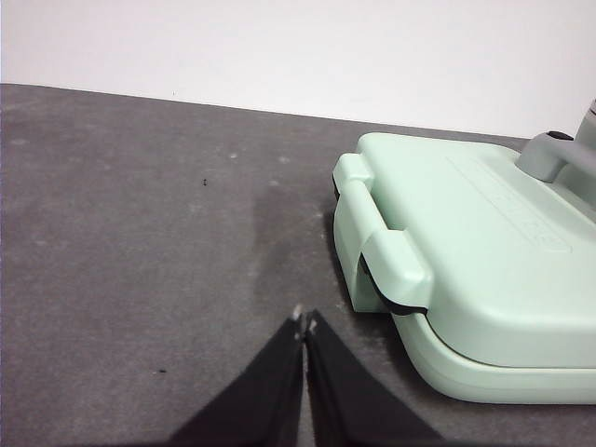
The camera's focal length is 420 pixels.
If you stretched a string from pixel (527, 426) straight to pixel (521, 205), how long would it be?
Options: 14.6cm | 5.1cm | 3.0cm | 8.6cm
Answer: 14.6cm
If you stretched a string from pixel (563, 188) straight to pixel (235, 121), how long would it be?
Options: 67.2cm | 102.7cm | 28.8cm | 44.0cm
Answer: 44.0cm
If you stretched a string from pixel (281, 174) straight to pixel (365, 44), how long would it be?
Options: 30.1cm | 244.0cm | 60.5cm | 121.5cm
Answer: 30.1cm
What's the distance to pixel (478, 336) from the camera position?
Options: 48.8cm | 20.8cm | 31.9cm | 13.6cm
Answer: 20.8cm
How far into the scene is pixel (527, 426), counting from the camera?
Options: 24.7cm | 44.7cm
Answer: 24.7cm
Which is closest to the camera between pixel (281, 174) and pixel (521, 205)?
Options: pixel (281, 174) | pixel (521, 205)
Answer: pixel (521, 205)
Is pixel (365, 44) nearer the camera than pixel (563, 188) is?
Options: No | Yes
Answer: No
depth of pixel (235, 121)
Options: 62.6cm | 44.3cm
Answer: 62.6cm
